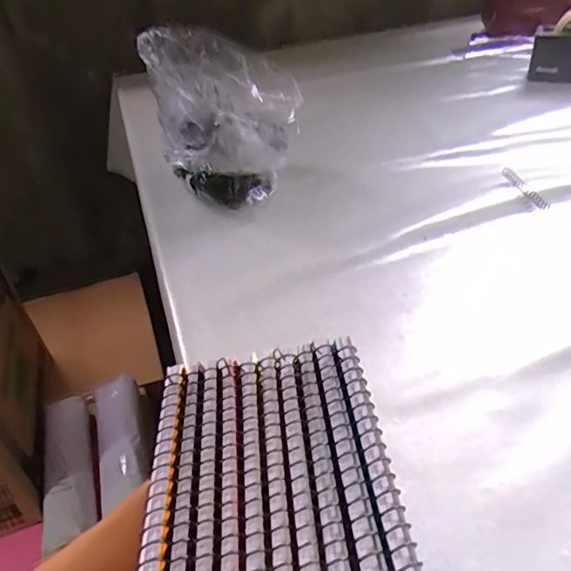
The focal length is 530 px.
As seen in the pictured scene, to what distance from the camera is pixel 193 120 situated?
729 mm

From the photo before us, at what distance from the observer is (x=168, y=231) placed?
2.385 feet

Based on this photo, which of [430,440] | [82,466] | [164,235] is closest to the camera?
[430,440]

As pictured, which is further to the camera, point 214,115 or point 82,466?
point 82,466

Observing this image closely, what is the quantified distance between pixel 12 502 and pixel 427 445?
64.2 centimetres

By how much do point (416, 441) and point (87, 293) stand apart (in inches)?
37.77

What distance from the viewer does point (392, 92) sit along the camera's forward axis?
1277mm

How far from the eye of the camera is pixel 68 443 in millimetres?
861

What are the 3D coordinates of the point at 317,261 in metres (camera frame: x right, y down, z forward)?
(0.039, -0.029, 0.647)

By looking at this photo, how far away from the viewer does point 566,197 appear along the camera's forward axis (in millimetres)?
721

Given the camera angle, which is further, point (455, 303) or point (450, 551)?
point (455, 303)

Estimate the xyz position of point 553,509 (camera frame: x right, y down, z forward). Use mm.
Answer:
(195, 163, 387)

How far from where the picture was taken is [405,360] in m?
0.503

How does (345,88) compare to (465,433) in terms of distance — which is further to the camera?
(345,88)

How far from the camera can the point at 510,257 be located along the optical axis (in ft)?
2.044

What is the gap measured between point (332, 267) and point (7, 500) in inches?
22.79

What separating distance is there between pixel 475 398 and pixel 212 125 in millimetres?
501

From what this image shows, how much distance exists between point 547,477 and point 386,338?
7.24 inches

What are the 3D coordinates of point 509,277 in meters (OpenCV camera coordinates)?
(0.252, -0.009, 0.598)

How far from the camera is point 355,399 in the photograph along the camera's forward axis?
221mm

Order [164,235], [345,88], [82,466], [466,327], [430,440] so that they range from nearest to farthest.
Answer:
1. [430,440]
2. [466,327]
3. [164,235]
4. [82,466]
5. [345,88]

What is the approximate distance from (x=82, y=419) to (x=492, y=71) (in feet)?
3.770

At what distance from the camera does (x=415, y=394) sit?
471 millimetres
